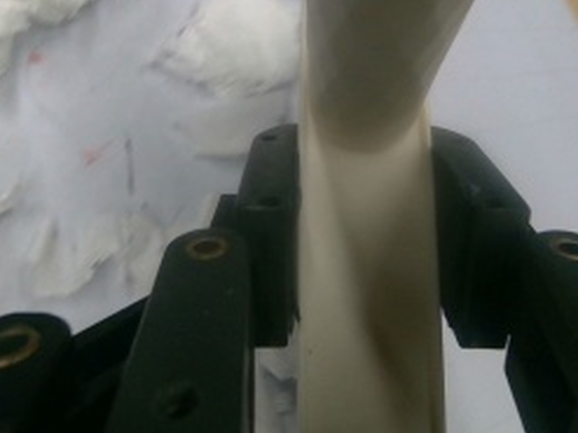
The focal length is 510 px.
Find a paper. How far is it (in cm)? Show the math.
Pixel: (232, 52)
Edge pixels: (196, 15), (280, 86)
Size in pixels = sqrt((280 - 196)^2 + (86 - 15)^2) = 110 px
Real size ≈ 4.8 cm
Depth = focal length * real size / size in pixels = 510 * 4.8 / 110 = 22.3 cm
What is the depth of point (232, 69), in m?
0.217
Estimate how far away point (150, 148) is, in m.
0.190
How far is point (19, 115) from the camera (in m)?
0.177
